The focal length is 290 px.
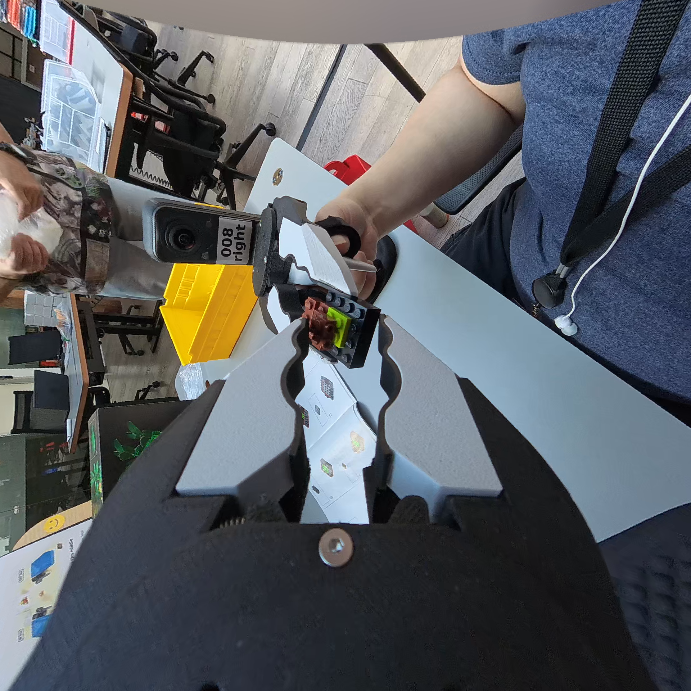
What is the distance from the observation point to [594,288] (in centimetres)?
23.6

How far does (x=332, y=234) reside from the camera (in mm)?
200

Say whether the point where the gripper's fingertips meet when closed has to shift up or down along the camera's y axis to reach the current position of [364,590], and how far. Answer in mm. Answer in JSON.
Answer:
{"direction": "down", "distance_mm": 52}

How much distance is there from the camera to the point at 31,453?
3519 mm

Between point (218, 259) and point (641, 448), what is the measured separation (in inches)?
15.61

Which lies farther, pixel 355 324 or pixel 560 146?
pixel 560 146

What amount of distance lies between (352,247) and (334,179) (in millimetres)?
351

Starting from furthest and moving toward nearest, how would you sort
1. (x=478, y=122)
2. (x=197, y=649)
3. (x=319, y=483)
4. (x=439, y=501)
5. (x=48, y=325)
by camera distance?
(x=48, y=325), (x=319, y=483), (x=478, y=122), (x=439, y=501), (x=197, y=649)

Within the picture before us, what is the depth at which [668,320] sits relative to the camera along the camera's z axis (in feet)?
0.665

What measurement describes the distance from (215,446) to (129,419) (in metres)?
0.499

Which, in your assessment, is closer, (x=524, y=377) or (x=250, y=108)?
(x=524, y=377)

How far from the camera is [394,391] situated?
9.7cm

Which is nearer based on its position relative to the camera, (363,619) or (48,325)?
(363,619)

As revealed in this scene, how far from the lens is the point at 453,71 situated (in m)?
0.292

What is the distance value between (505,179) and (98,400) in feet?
12.056

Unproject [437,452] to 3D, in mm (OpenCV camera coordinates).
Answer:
(22, 26, 70)

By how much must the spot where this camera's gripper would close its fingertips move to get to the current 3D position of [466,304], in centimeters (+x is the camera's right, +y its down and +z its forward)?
(14.6, -3.4, 19.4)

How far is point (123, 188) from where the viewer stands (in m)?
1.113

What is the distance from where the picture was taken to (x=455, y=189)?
45.6 cm

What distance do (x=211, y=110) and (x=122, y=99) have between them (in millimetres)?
1657

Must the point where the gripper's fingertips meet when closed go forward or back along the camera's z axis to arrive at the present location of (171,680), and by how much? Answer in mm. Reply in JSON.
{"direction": "back", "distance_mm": 115}

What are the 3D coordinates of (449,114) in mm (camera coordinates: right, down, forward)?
(103, -230, 288)

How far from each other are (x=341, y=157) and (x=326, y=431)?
1500mm

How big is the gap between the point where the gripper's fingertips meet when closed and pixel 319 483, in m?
0.409

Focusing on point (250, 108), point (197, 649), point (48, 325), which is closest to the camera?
point (197, 649)

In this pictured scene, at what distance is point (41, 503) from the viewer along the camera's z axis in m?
3.273

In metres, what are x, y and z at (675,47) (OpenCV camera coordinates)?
(0.143, -0.129, 0.125)
